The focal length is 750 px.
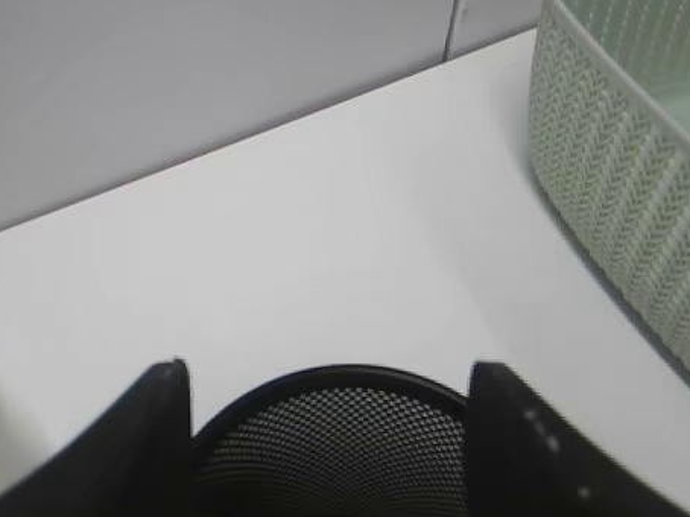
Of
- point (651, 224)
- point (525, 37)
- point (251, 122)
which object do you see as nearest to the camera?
point (651, 224)

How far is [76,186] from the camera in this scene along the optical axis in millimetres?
308

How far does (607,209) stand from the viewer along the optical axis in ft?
0.901

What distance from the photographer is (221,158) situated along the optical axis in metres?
0.328

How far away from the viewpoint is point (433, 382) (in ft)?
0.532

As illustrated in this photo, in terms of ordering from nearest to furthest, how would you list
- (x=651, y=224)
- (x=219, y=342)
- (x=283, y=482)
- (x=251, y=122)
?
(x=283, y=482) < (x=651, y=224) < (x=219, y=342) < (x=251, y=122)

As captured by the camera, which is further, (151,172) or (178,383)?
(151,172)

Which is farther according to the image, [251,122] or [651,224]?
[251,122]

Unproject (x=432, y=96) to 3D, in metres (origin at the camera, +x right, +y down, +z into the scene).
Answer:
(0.042, -0.078, 0.360)

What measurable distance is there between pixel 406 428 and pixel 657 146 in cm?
13.0

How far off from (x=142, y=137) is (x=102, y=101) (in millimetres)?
28

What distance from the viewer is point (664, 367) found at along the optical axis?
0.922 feet

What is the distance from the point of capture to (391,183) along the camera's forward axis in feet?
1.071

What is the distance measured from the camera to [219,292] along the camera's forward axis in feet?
0.942

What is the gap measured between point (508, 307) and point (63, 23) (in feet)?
0.632

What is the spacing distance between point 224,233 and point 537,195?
0.135m

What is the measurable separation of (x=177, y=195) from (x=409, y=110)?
0.118 metres

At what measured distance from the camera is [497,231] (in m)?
0.313

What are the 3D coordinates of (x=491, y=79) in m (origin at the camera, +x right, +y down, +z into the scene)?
(0.072, -0.088, 0.368)

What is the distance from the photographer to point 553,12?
0.864ft

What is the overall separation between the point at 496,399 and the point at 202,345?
0.604 feet

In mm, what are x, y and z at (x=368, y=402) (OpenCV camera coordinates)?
(5, 31, 164)

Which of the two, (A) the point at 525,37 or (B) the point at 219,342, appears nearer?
(B) the point at 219,342
